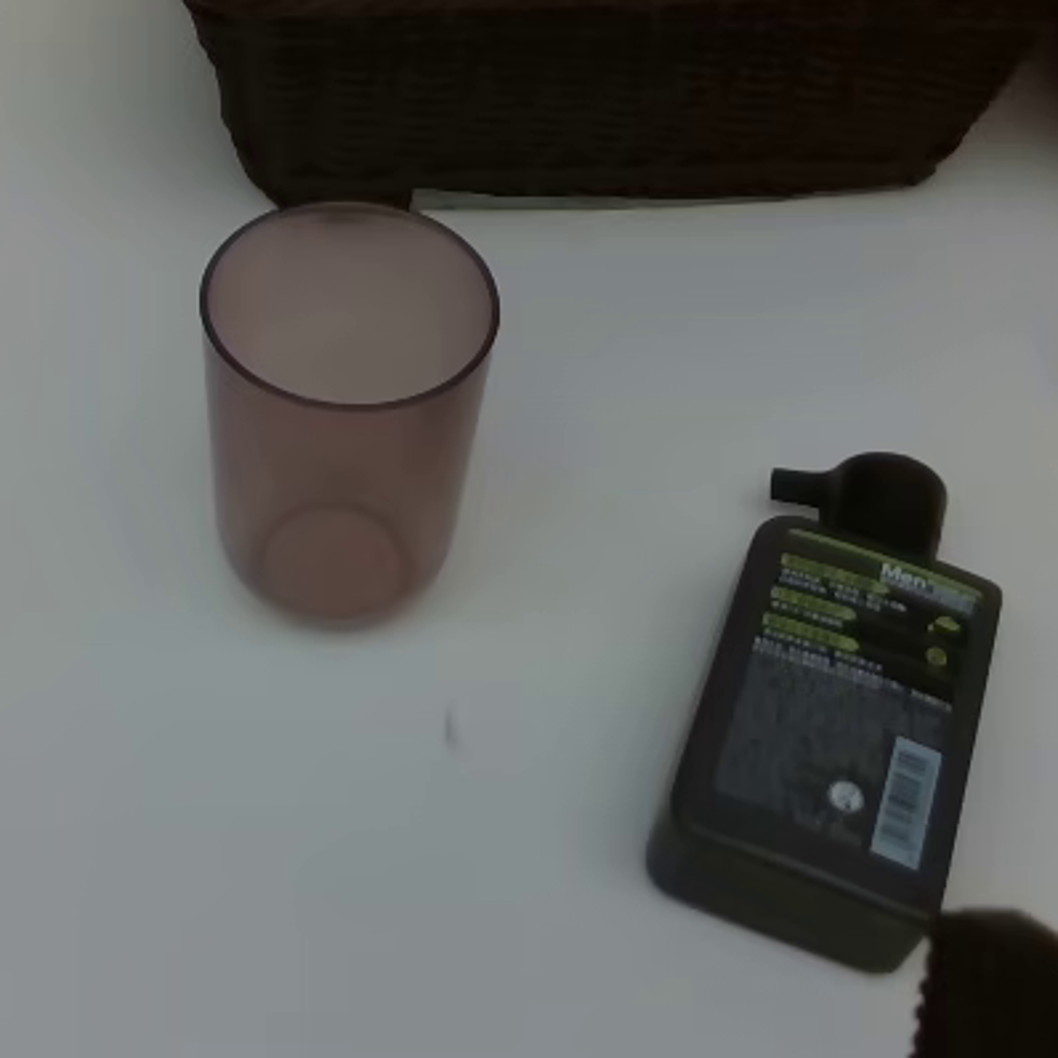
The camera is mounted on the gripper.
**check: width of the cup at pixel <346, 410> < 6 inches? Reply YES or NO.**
YES

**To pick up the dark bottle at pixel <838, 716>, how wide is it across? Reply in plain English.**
The dark bottle at pixel <838, 716> has a width of 2.5 inches.

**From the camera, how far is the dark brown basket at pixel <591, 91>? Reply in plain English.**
Looking through the camera, the dark brown basket at pixel <591, 91> is about 19.1 inches away.

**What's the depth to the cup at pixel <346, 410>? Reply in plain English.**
Seen from the camera, the cup at pixel <346, 410> lies at a depth of 13.9 inches.

